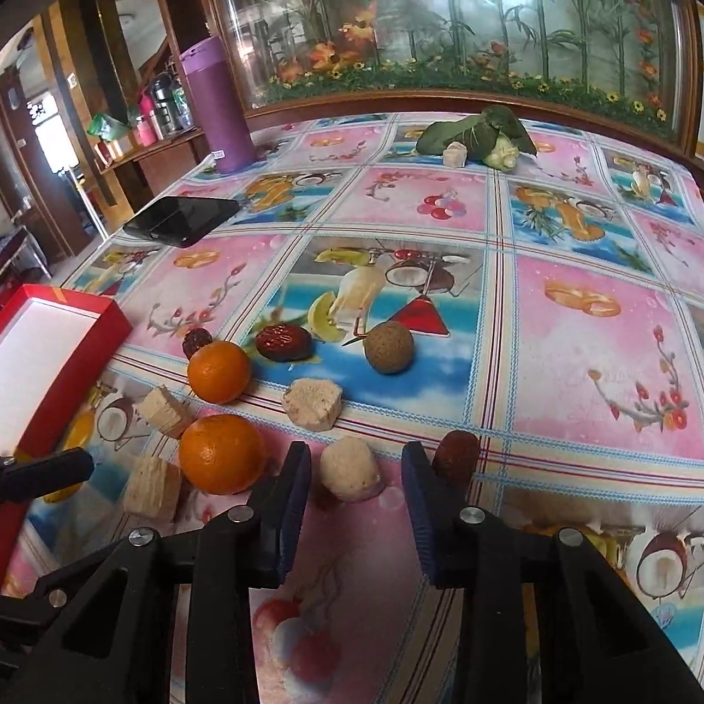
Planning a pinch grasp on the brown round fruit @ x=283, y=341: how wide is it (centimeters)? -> Approx. 1.9 cm
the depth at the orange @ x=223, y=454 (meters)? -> Approx. 0.109 m
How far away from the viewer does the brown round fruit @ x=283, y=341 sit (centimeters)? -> Approx. 15.8 cm
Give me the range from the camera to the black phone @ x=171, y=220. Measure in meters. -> Approx. 0.298 m
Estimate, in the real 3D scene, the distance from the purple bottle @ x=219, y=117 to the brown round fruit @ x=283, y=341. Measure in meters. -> Approx. 0.405 m
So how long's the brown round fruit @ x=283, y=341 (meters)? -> Approx. 0.028 m
